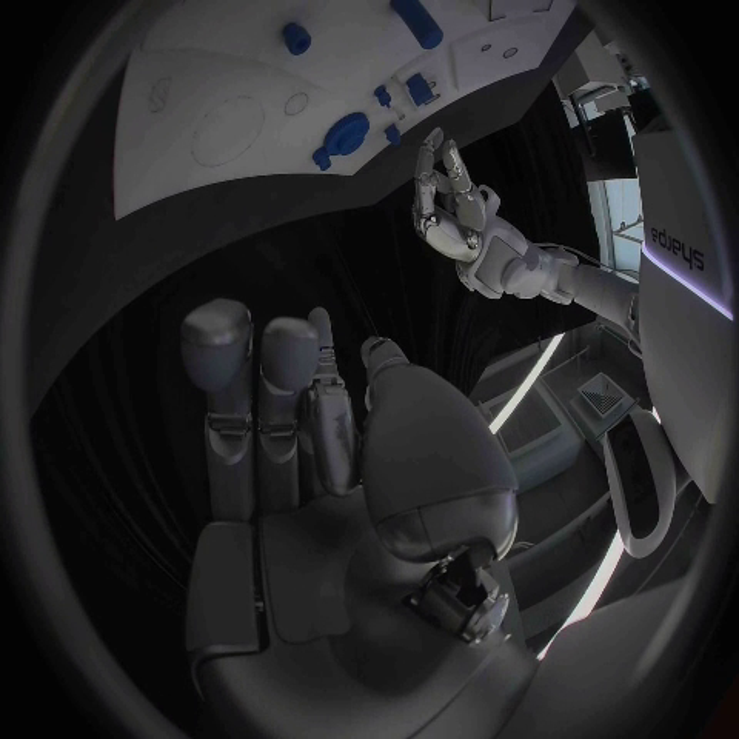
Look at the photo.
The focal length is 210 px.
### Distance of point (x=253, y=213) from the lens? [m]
About 0.247 m

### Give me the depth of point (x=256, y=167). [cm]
About 15.8 cm

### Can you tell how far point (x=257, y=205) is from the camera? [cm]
About 23.7 cm

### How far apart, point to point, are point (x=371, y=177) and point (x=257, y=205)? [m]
About 0.315 m

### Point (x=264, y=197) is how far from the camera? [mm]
About 231 mm

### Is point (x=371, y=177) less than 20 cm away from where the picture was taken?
No

